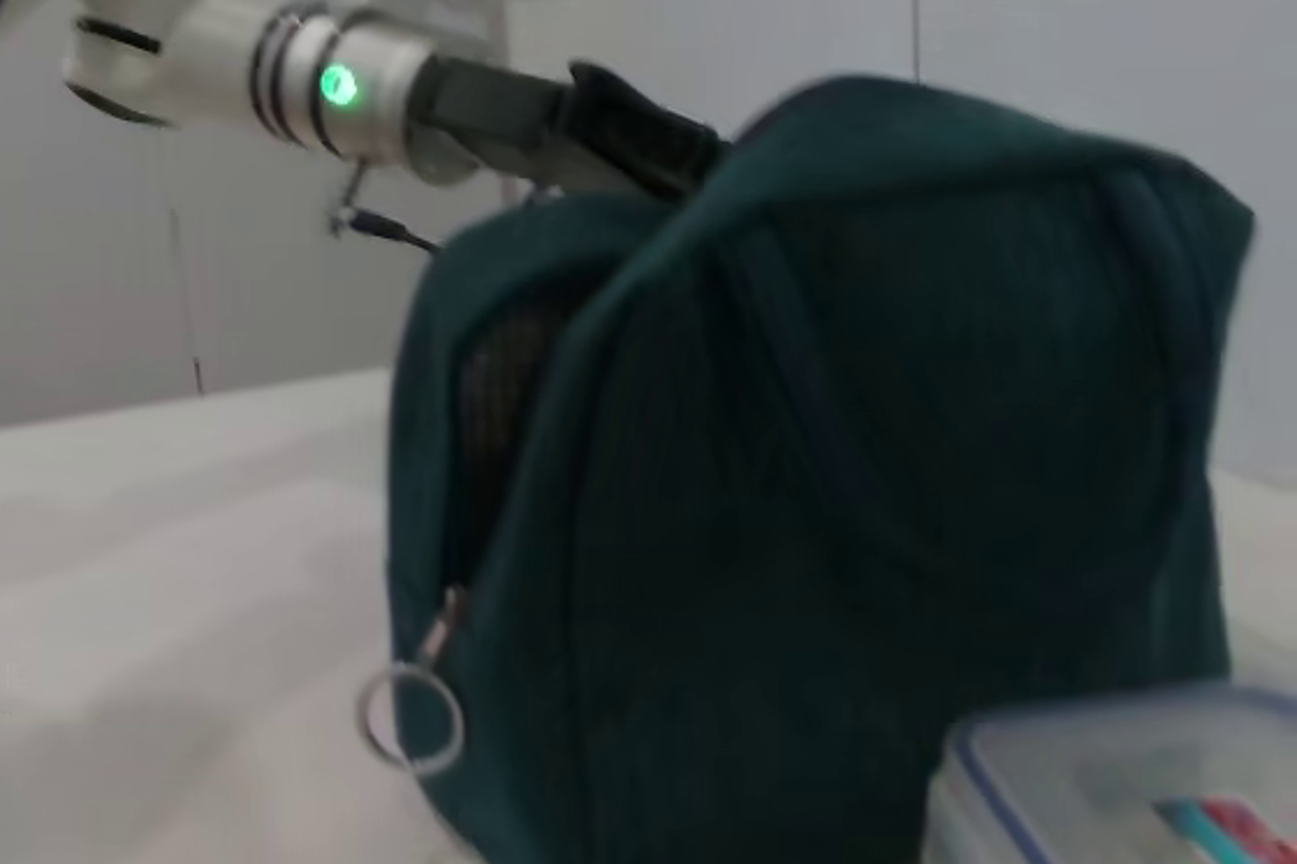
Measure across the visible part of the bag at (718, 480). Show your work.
Physical size: about 22.1 cm
Edges: (392, 480), (1205, 480)
Apparent size = 1205 - 392 = 813 px
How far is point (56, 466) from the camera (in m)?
0.764
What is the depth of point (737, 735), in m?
0.353
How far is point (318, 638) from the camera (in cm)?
55.8
